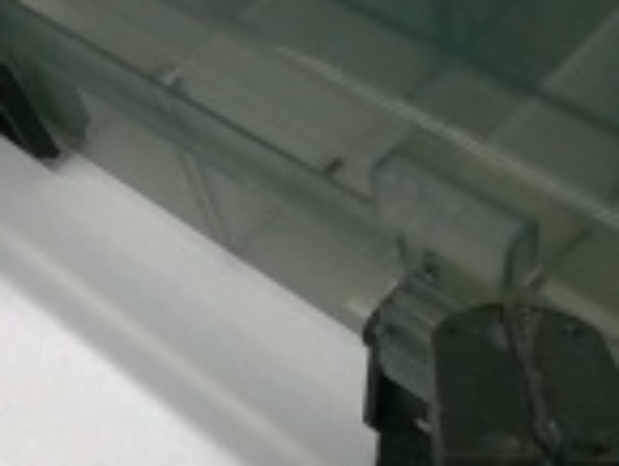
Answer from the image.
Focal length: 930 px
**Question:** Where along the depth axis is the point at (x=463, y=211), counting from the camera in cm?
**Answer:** The point at (x=463, y=211) appears at a camera distance of 9.3 centimetres.

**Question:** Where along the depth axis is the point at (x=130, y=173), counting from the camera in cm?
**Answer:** The point at (x=130, y=173) appears at a camera distance of 18.2 centimetres.

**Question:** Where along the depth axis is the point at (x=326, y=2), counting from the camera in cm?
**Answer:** The point at (x=326, y=2) appears at a camera distance of 16.0 centimetres.

